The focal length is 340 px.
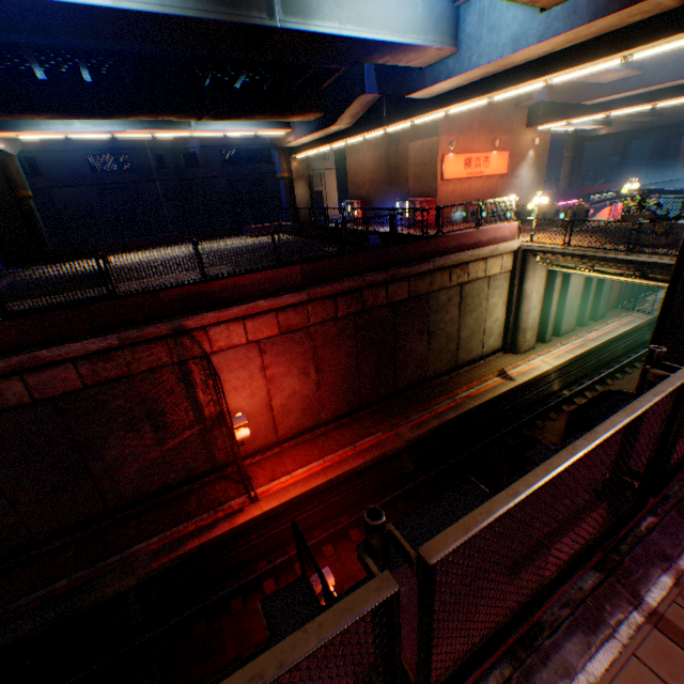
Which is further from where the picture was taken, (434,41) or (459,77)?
(459,77)

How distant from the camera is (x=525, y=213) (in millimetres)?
22828

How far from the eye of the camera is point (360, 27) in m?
11.0

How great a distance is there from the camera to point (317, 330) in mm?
13297

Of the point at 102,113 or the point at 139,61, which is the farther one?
the point at 102,113

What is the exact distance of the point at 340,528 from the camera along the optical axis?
460 inches

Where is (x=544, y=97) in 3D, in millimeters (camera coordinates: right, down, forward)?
(13778, -16613, 23266)

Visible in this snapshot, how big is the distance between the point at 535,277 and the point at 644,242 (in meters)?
4.53

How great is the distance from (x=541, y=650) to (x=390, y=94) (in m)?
19.9

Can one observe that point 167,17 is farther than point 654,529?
Yes

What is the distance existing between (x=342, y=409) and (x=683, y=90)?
25267 millimetres

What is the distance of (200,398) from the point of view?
11.8 meters

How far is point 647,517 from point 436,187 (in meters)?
24.2

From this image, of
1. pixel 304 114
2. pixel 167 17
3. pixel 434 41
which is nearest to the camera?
pixel 167 17

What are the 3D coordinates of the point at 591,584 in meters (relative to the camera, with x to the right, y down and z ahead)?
(2.24, 2.18, 3.08)

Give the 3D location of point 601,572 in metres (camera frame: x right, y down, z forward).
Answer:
(2.39, 2.13, 3.16)

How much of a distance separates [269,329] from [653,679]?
11.3m

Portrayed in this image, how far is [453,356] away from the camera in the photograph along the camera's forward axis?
17953 mm

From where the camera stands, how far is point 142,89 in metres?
17.3

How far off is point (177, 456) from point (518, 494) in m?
13.0

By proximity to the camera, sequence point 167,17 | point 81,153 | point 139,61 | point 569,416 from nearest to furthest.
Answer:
1. point 569,416
2. point 167,17
3. point 139,61
4. point 81,153

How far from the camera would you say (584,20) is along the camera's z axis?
9.50 m

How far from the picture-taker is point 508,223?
56.4 feet
